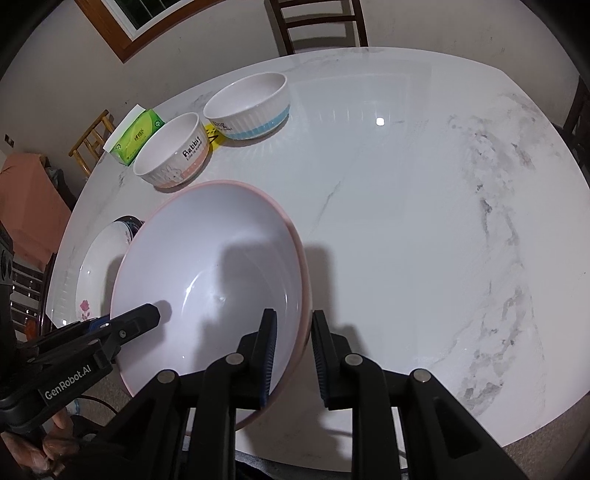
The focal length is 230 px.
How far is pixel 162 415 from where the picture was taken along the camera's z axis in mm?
47

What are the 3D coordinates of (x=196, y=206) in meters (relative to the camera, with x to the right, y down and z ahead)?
(-0.068, -0.035, 0.150)

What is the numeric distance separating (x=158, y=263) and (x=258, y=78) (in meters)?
0.277

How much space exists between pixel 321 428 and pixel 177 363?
0.412 ft

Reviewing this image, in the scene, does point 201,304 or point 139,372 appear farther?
point 201,304

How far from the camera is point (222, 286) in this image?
17.8 cm

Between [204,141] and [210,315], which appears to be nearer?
[210,315]

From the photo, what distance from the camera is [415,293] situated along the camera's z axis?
154 mm

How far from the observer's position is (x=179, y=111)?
1.364 feet

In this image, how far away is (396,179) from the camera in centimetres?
19.3

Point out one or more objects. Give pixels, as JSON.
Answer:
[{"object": "dark wooden chair", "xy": [322, 20]}]

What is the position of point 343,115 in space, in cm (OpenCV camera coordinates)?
(6.7, -18.0, 24.7)

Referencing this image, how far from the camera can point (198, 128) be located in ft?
0.741

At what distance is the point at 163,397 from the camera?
5.4 centimetres

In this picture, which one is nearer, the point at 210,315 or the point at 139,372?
the point at 139,372

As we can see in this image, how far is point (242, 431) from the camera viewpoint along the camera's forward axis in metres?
0.148

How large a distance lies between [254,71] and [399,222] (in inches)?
19.09

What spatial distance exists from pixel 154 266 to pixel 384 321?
0.183 meters
